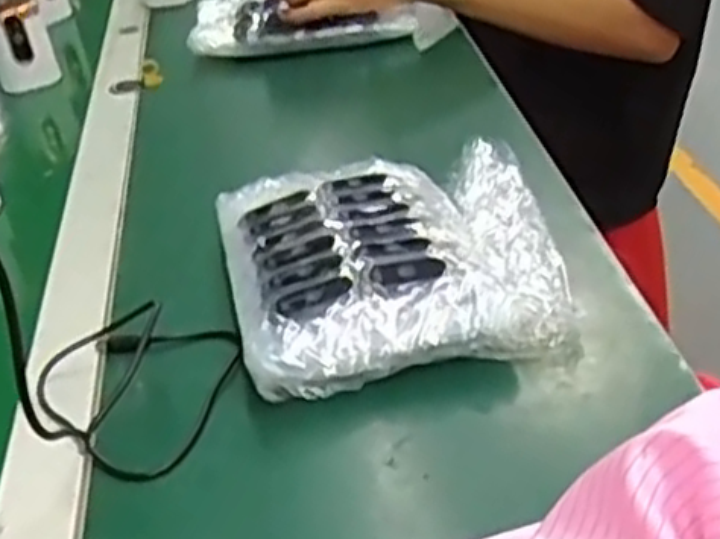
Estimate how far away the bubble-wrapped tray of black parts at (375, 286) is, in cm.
56.8
